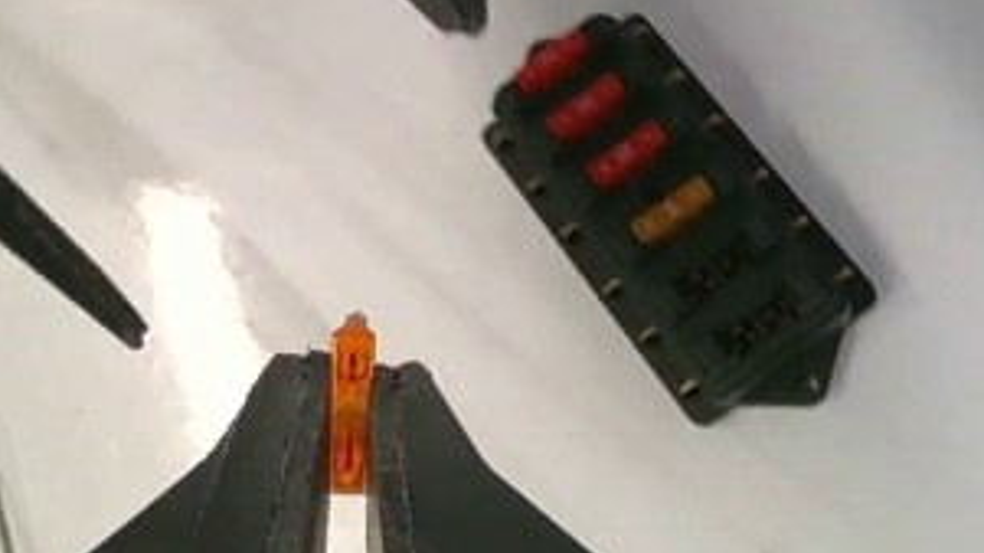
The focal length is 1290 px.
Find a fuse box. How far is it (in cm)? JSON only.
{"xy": [675, 217], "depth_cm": 28.8}
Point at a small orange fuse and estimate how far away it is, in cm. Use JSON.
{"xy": [351, 364], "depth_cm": 13.7}
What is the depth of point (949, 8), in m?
0.309
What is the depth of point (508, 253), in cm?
33.7
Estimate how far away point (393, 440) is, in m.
0.114
